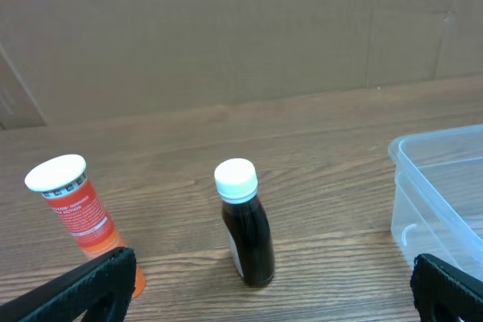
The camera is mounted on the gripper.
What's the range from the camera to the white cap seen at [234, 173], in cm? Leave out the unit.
20.5

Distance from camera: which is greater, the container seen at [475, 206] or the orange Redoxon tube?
container

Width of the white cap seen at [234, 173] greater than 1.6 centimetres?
yes

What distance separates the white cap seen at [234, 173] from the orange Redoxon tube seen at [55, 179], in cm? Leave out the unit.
11.2

